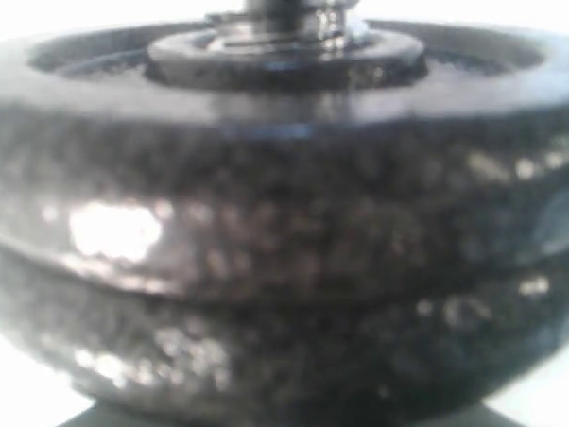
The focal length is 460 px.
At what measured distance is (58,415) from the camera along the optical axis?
0.22m

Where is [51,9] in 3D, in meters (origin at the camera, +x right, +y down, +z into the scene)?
(-0.114, -0.100, 0.225)

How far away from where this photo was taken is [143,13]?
218 mm

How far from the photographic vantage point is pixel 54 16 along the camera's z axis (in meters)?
0.22

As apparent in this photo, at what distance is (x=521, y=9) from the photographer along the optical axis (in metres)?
0.20

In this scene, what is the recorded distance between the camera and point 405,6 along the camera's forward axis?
205mm

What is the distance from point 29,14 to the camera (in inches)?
8.92

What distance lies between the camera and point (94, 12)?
221 millimetres

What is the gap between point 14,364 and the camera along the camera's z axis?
220 mm

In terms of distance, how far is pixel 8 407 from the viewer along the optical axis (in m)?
0.22

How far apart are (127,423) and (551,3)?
8.68 inches

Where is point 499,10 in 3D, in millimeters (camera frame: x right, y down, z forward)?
(92, -86, 198)

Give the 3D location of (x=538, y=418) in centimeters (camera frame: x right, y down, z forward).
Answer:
(9.8, 7.9, 18.7)

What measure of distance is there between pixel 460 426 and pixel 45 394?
0.689 feet
